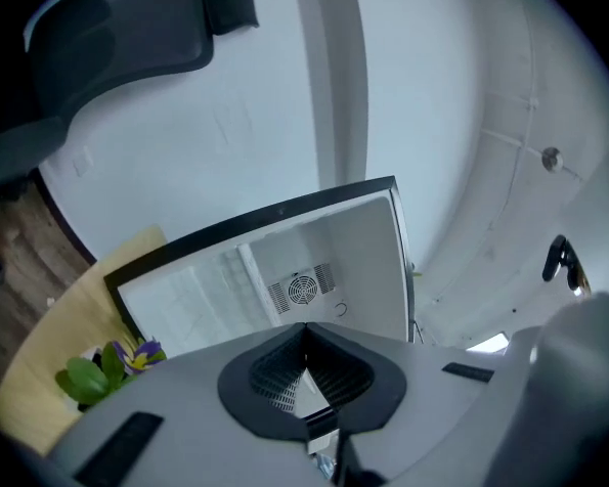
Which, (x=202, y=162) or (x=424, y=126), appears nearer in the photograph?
(x=202, y=162)

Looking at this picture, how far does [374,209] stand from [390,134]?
1.836ft

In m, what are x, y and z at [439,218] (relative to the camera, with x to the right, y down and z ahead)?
(1.311, -0.253, 1.217)

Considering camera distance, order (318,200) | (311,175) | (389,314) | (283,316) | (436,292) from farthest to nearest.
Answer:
(436,292), (311,175), (283,316), (389,314), (318,200)

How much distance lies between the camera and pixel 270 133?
49.9cm

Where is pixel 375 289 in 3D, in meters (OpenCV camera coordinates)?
(0.157, 0.101, 0.318)

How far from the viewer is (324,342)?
0.265ft

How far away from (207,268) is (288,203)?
0.287 m

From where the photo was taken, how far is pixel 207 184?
0.504 meters

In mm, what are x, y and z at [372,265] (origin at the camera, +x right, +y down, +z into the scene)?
(140, 45, 304)

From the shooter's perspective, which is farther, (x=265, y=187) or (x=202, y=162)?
(x=265, y=187)

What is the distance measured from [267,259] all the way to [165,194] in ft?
1.600

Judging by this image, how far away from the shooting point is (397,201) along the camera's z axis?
0.745ft

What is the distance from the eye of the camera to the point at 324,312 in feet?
1.451

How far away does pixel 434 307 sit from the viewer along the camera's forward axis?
195.5 cm

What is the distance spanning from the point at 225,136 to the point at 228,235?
1.645 ft

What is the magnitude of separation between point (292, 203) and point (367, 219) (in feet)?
0.524

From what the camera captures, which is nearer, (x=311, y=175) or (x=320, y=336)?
(x=320, y=336)

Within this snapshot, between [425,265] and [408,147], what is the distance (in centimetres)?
176.2

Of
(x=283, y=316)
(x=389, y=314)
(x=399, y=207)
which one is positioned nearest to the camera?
(x=399, y=207)

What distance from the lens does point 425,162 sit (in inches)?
28.54

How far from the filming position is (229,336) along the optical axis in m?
0.346

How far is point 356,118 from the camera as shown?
0.499m
